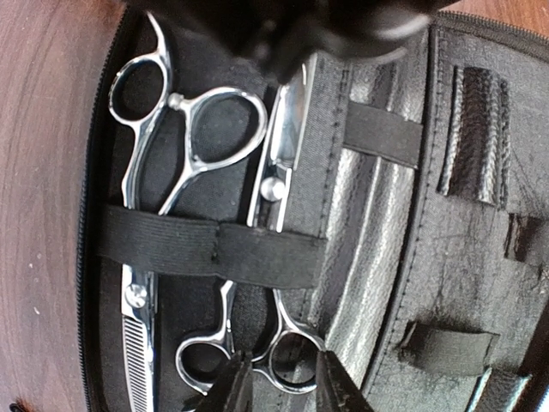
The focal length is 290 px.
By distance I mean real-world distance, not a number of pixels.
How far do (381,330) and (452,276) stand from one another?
0.113 ft

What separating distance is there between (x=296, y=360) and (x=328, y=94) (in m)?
0.098

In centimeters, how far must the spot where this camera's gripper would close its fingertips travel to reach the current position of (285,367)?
1.0

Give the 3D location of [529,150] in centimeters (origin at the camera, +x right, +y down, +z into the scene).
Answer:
(9.8, -2.6, 8.4)

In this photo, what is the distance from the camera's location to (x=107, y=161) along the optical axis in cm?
8.4

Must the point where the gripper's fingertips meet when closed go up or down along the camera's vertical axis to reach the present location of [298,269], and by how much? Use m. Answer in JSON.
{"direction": "up", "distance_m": 0.035}

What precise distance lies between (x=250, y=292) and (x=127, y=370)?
0.200ft

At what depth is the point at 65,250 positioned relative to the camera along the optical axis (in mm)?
94

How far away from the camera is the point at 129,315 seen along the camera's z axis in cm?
8.6

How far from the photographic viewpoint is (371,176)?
98 millimetres

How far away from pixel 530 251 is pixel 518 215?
0.048ft

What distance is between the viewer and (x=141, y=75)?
0.082 metres

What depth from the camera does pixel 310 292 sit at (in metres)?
0.099

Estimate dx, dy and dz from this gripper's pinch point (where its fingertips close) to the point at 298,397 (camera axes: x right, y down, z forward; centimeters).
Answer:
(0.6, 2.3, 1.2)

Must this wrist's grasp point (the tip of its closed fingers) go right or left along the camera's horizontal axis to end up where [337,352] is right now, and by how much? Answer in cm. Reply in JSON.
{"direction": "right", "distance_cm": 2.1}

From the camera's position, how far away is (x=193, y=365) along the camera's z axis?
97 mm

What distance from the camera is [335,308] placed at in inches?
3.98

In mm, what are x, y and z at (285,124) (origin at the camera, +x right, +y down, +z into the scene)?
(1, -29, 89)

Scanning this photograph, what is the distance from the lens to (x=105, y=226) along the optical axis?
8.3 cm

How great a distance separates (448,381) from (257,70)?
143mm

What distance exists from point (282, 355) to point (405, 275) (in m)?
0.055

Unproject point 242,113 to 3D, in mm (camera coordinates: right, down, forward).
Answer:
(-13, -33, 89)
